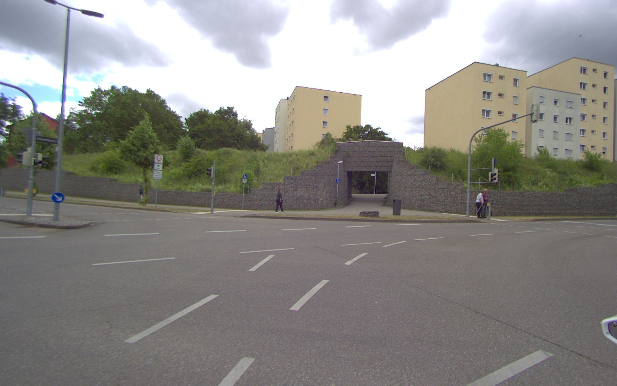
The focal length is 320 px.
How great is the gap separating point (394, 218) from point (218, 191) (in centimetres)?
1725

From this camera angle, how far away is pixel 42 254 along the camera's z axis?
672 cm

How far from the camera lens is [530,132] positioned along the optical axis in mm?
51581

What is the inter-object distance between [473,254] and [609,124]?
75228 mm

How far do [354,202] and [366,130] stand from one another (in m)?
34.9

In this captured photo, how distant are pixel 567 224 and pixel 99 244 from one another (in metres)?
19.7

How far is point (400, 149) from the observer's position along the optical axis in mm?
31816

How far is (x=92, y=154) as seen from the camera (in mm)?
44409

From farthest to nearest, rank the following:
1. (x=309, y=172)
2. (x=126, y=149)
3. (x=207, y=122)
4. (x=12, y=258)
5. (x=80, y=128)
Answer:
1. (x=80, y=128)
2. (x=207, y=122)
3. (x=309, y=172)
4. (x=126, y=149)
5. (x=12, y=258)

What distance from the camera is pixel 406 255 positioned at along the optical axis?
758cm

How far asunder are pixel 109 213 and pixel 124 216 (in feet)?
6.13

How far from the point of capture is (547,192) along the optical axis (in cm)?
2508

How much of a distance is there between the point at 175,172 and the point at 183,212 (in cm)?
1721

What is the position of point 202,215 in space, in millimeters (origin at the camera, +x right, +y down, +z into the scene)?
(-5743, 1049, 16759)

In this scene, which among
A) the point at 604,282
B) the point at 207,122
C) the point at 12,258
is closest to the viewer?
the point at 604,282

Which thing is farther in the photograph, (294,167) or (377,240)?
(294,167)

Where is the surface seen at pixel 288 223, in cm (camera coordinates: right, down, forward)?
(-102, 121, 1438)

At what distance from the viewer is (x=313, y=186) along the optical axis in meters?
27.3

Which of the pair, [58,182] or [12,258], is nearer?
[12,258]

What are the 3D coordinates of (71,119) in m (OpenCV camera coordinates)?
(-46.74, -14.28, 61.84)

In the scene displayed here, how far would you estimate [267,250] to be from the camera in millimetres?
7774

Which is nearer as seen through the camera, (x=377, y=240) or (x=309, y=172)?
(x=377, y=240)

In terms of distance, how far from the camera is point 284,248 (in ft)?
26.3
